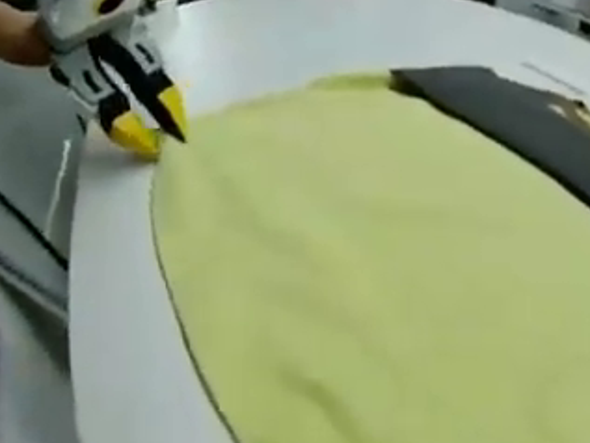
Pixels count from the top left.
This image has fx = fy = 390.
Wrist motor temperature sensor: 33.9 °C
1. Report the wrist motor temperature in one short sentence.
The wrist motor temperature is 33.9 °C.
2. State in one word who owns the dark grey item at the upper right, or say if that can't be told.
Unknown
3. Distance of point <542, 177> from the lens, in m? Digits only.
0.227
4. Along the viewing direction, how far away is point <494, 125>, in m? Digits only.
0.282
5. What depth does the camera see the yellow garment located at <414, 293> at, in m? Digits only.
0.160
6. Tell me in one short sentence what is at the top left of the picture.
It is a robotic gripper with yellow-tipped fingers.
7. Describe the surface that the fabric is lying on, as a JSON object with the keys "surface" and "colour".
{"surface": "table", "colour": "white"}
